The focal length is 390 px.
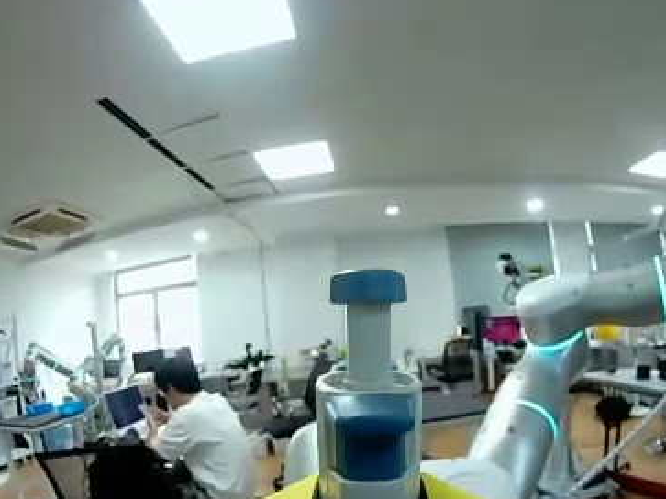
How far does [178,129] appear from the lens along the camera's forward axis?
8.141 ft

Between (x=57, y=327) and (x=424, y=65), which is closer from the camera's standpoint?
(x=424, y=65)

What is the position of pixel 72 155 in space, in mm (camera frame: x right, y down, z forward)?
(-1899, -799, 2352)

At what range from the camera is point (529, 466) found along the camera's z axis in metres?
0.361

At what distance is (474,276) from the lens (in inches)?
212.35

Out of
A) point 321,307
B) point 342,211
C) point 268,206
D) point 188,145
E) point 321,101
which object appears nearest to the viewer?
point 321,101

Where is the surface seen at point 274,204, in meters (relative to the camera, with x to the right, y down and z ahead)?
(-0.615, -0.484, 4.071)

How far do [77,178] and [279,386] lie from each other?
2.890 m

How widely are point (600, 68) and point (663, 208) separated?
4.014m

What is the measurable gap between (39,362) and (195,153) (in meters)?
1.919

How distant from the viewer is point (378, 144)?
3131 mm

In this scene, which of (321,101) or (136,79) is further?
(321,101)

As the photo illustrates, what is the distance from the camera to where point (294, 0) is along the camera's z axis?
5.031ft

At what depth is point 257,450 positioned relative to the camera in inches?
137.55

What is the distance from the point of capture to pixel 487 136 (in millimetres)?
2980

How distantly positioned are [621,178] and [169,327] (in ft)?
21.168

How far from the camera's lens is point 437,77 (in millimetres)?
2213

